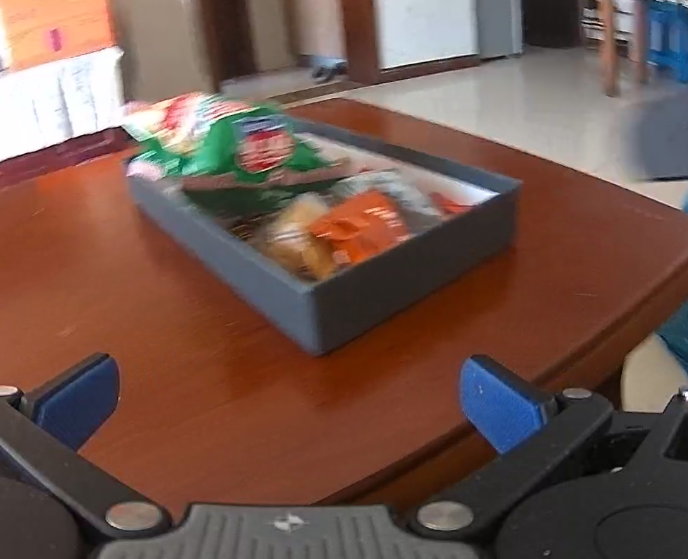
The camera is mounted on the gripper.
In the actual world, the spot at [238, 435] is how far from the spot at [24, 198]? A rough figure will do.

0.4 meters.

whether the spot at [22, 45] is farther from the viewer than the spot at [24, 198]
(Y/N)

Y.

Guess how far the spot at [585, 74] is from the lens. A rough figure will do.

2.9 meters.

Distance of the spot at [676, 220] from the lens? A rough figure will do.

0.4 meters.

